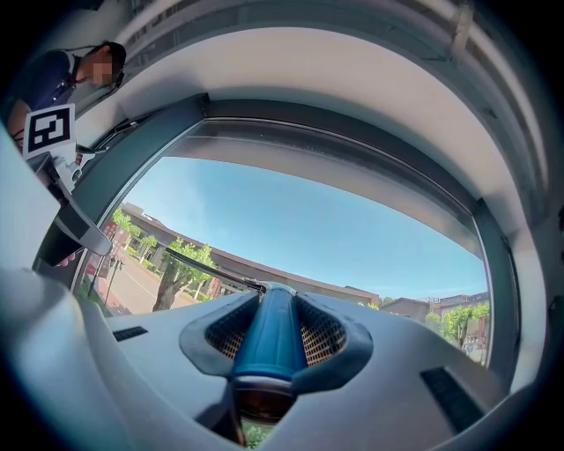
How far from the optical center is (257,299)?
99 mm

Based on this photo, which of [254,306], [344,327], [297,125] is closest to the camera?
[344,327]

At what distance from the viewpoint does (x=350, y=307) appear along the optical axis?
0.232 ft

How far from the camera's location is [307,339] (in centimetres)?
7.9

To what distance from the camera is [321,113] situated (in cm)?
42.0

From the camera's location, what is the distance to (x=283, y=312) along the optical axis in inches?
3.27

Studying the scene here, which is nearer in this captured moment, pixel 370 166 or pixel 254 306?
pixel 254 306

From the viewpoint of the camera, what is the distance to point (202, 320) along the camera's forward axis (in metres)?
0.05

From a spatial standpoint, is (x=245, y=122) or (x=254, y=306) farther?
(x=245, y=122)

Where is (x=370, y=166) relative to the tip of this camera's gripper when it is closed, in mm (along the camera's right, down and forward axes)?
(427, -336, 407)

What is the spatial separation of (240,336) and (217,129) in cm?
81.3

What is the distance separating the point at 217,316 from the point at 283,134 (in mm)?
651

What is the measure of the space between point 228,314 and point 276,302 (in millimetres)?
41

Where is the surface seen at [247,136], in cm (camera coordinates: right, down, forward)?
(-16.4, -45.5, 57.8)

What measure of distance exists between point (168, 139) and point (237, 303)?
26.23 inches

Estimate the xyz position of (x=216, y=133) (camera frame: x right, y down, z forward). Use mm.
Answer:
(-343, -509, 586)

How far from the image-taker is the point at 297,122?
17.74 inches

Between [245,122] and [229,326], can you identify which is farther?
[245,122]

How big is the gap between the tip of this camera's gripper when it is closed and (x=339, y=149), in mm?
614

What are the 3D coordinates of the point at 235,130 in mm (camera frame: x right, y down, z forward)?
(-219, -479, 551)

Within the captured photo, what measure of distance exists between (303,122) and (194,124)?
503 mm

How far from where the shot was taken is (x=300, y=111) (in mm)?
431

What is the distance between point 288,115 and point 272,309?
0.63m

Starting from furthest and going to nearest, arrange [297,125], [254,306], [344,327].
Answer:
[297,125]
[254,306]
[344,327]

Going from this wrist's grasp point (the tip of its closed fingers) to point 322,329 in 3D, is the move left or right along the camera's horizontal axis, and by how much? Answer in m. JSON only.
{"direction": "right", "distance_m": 0.033}

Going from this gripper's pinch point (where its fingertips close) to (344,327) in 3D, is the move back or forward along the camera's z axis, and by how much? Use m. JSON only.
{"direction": "back", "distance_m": 0.055}

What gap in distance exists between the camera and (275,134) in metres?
0.53
